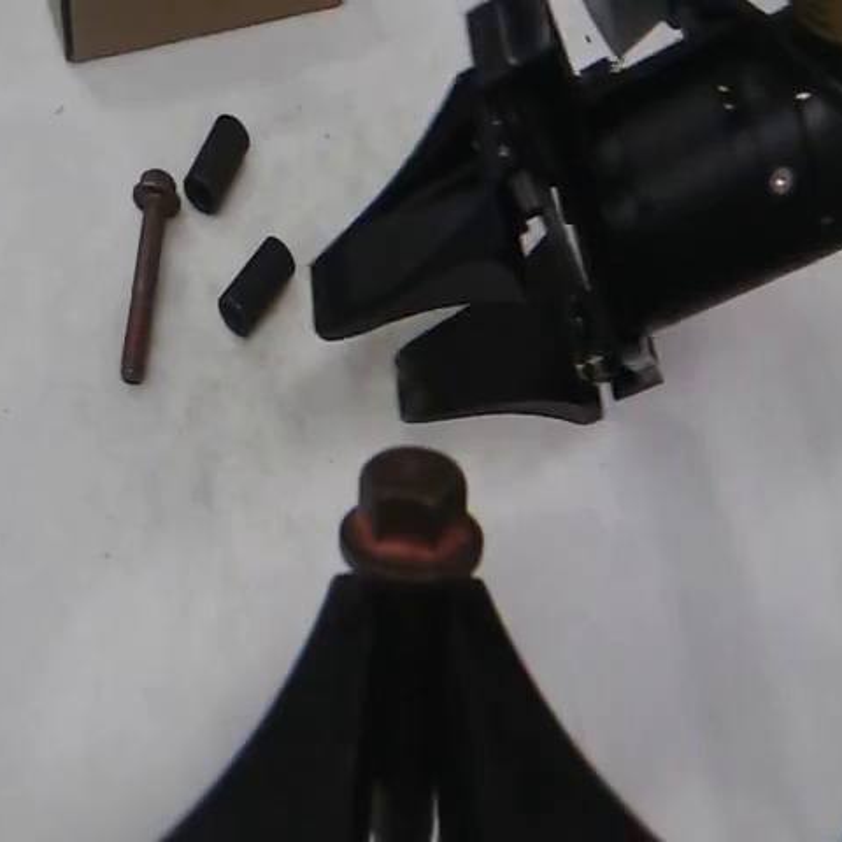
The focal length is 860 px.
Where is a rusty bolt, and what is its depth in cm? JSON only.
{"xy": [413, 513], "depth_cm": 10.2}
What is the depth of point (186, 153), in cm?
34.9
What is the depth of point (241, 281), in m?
0.31
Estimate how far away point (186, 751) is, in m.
0.26
